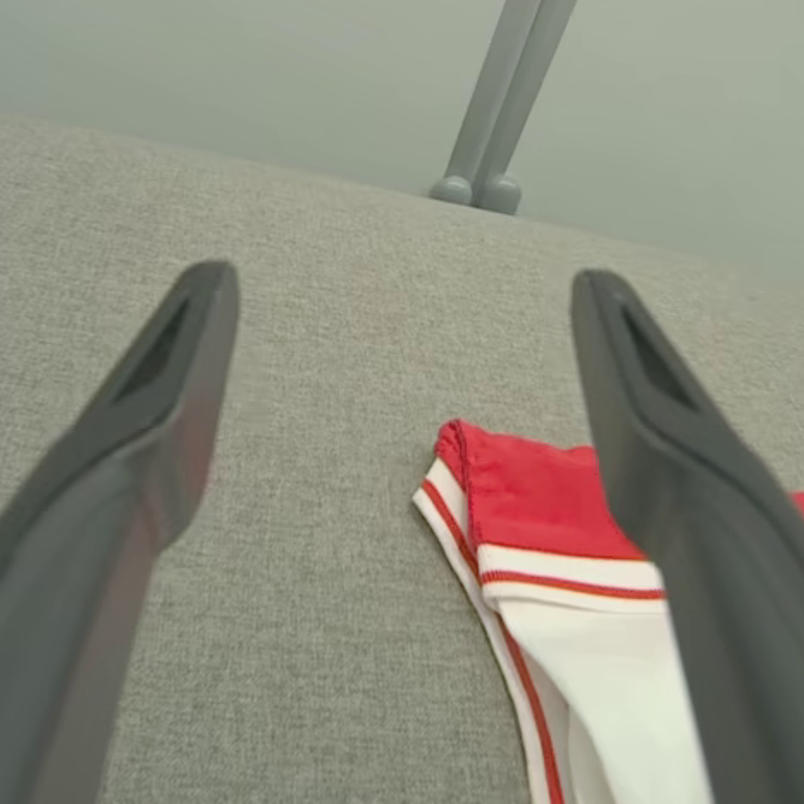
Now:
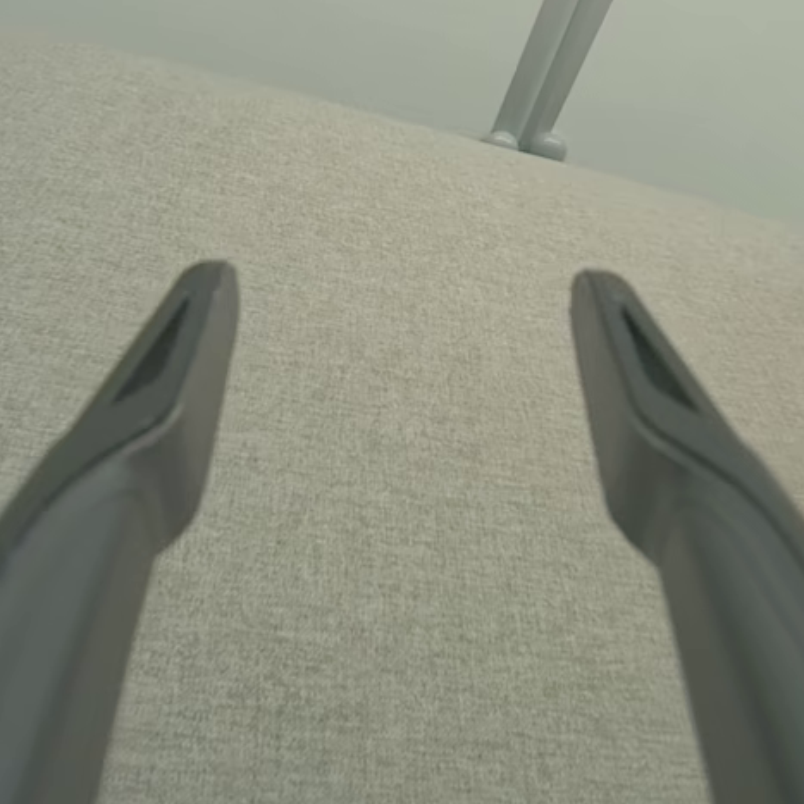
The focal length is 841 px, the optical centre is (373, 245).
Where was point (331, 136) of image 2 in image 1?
[267, 205]
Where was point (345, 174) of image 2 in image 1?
[281, 248]
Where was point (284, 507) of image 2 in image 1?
[205, 652]
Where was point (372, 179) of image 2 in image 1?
[310, 252]
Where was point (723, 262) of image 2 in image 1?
[681, 319]
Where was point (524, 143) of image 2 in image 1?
[478, 187]
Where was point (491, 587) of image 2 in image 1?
[437, 730]
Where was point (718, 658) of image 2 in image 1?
on the gripper
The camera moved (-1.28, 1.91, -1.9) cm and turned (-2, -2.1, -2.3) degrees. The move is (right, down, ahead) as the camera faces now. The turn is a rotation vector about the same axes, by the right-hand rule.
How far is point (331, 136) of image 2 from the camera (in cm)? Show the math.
Same point in image 1: (267, 205)
Lens distortion: small
Without the rotation = (267, 205) rotated by (2, 2.1, 2.3) degrees = (300, 172)
Parallax in y = 172 − 136 = 36 px
Pixels from centre = 172 − 245 = -73 px
Depth = (focal length × move down − pixels from centre × move ahead) ÷ parallax = (841 × 1.91 − (-73) × (-1.9)) ÷ 36 = (1606.31 − 138.7) ÷ 36 = 1467.61 ÷ 36 = 40.8 cm
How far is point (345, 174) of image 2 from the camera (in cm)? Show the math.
Same point in image 1: (281, 248)
Lens distortion: small
Without the rotation = (281, 248) rotated by (2, 2.1, 2.3) degrees = (313, 216)
Parallax in y = 216 − 174 = 42 px
Pixels from centre = 216 − 245 = -29 px
Depth = (focal length × move down − pixels from centre × move ahead) ÷ parallax = (841 × 1.91 − (-29) × (-1.9)) ÷ 42 = (1606.31 − 55.1) ÷ 42 = 1551.21 ÷ 42 = 36.9 cm
